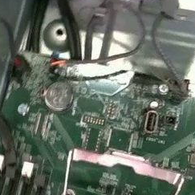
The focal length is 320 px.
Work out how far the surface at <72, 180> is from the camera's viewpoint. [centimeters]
roughly 22 centimeters
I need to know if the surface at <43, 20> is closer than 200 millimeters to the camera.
nope
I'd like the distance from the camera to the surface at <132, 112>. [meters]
roughly 0.23 meters
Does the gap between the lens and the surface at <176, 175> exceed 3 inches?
yep
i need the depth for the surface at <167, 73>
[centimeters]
roughly 24 centimeters
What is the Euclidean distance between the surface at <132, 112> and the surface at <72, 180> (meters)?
roughly 0.06 meters
